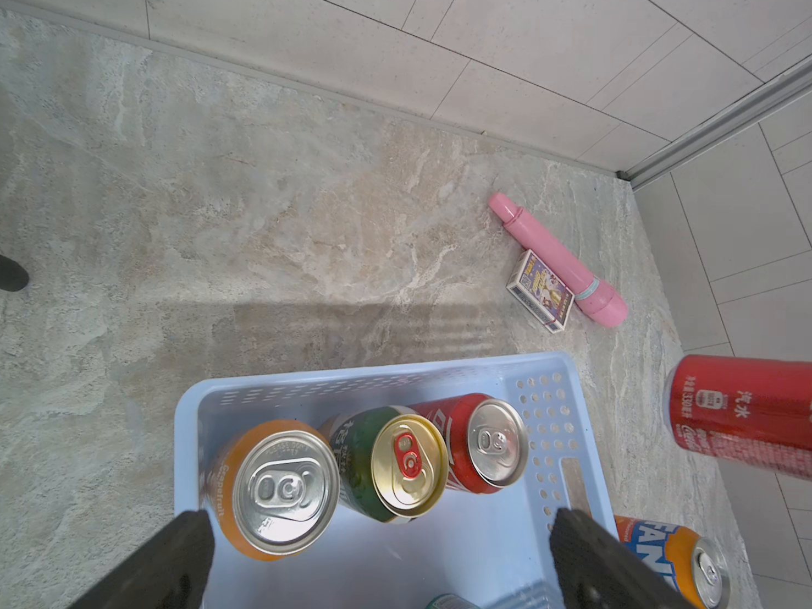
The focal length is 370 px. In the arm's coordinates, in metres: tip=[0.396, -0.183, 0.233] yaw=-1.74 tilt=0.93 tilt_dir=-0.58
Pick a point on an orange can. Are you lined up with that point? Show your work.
Orange can: at (272, 485)
Going straight down, the gripper lands at: (287, 492)
Error right in the image ≈ -0.007 m
Error up in the image ≈ 0.004 m
Image right, in the arm's axes = (cos(yaw), sin(yaw)) = (cos(-1.74), sin(-1.74)) = (-0.168, -0.986)
Image up, in the arm's axes = (-sin(yaw), cos(yaw)) = (0.986, -0.168)
Move = error right × image right + error up × image up = -0.007 × (-0.168, -0.986) + 0.004 × (0.986, -0.168) = (0.005, 0.006) m
Goal = tip + move = (0.396, -0.183) + (0.005, 0.006) = (0.401, -0.177) m
Distance to move = √(0.005² + 0.006²) = 0.008 m
Lined up (within 0.02 m)? 0.008 < 0.02, so yes
